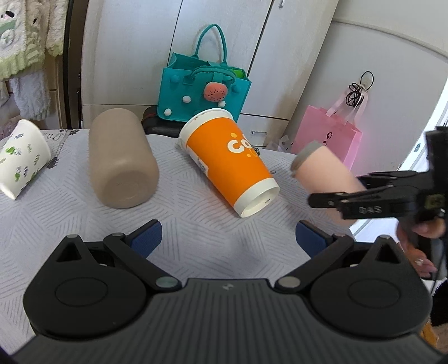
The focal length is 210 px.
(1) Which wording, closer to or farther from, turns 'the orange Coco cup is ___ the lens than the tan tumbler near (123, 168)' into a correct statement?
Solution: Farther from.
(2) With x set to the orange Coco cup's center column, would img[:, :x] contain the tan tumbler's center?
Solution: Yes.
(3) Starting at the orange Coco cup in the picture, which direction, left or right, leads horizontally to the tan tumbler?
Solution: Left.
